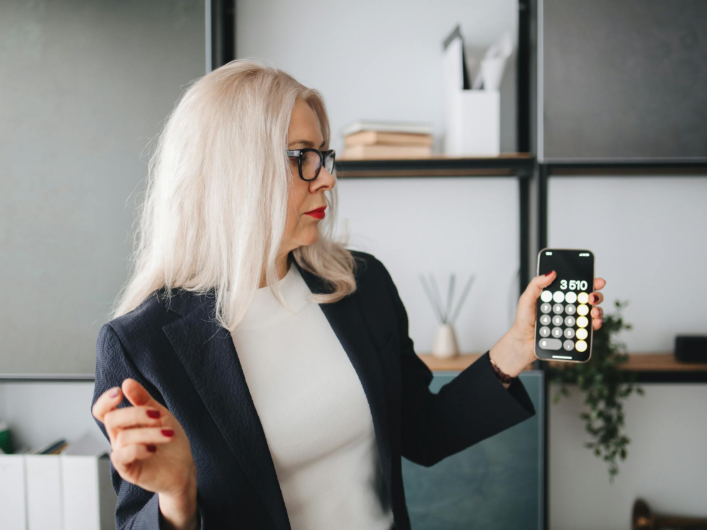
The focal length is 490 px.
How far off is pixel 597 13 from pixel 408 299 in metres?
0.98

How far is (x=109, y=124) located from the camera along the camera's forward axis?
1.31 meters

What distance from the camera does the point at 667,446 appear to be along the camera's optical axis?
1.74 metres

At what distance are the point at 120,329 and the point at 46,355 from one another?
76 cm

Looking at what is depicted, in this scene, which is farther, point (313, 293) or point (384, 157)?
point (384, 157)

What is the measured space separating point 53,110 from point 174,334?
908 millimetres

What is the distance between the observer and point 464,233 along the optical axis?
5.57ft

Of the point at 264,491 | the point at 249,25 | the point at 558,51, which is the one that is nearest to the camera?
the point at 264,491

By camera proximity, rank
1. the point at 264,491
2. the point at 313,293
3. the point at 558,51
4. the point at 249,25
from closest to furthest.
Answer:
the point at 264,491, the point at 313,293, the point at 558,51, the point at 249,25

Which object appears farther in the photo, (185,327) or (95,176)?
(95,176)

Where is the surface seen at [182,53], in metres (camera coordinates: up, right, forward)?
(0.57, -0.46, 1.31)

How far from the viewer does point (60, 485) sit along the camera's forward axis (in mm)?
1365

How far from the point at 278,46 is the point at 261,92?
923 millimetres

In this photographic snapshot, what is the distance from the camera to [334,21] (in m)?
1.66

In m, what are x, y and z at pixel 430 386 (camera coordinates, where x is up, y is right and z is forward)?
(-0.34, 0.21, 1.37)

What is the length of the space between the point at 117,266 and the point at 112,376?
2.29ft

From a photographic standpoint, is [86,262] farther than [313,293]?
Yes

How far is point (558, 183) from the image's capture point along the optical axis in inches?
66.8

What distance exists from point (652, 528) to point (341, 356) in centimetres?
149

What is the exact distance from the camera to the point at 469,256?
1702 millimetres

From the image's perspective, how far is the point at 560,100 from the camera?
51.6 inches

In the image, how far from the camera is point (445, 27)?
166 cm

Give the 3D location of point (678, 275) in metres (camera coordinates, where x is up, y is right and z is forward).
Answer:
(-0.03, 1.10, 1.71)
